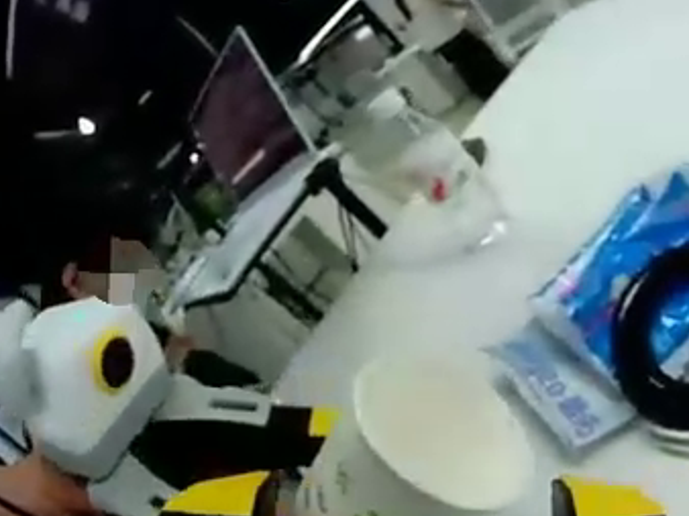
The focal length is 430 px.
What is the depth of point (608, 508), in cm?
7.7
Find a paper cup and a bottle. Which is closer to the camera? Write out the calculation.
Paper cup: at (431, 455), depth ≈ 11.9 cm
Bottle: at (412, 156), depth ≈ 38.5 cm
Comparison: 11.9 < 38.5
Answer: paper cup
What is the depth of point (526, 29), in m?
2.457
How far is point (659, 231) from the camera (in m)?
0.239
